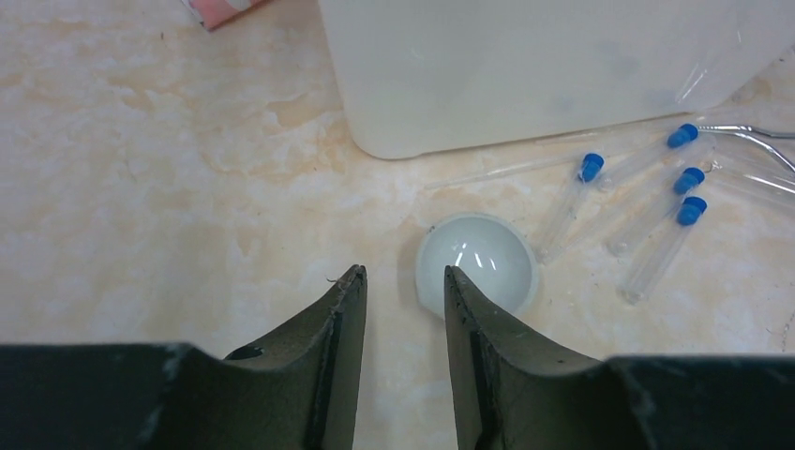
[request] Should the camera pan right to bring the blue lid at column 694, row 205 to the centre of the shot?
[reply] yes
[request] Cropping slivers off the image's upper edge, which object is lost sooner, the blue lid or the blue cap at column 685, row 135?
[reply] the blue cap
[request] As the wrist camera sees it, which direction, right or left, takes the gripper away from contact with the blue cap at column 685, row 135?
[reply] left
